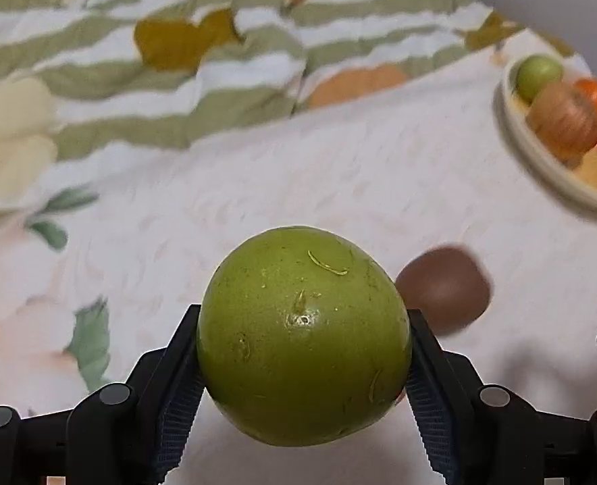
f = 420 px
Let me check the distance from the green apple near (x=303, y=337) to point (x=308, y=192). In inches, please. The vector from the green apple near (x=303, y=337) to point (x=308, y=192) has a length of 8.6 inches.
distance the kiwi near (x=445, y=293) and point (x=474, y=208)
In inches, please. Measured in 3D, the distance from the kiwi near (x=445, y=293) to point (x=474, y=208) is 4.2 inches.
Estimate the camera's range to point (x=203, y=275). In inches, please. Point (x=203, y=275) sits 10.1 inches from the camera.
Are the camera and the green apple near (x=303, y=337) less than 2.2 inches apart? Yes or no? No
Give the 3D distance separating point (x=203, y=275) and point (x=30, y=219). In inches, please. Point (x=30, y=219) lies at a distance from point (x=203, y=275) of about 5.6 inches.
How far off is the kiwi near (x=445, y=293) from whoever took this picture? In inches, please. The picture puts the kiwi near (x=445, y=293) at a depth of 9.0 inches.
Estimate the camera's range to point (x=200, y=252). In inches, please. Measured from the camera, point (x=200, y=252) is 10.4 inches away.
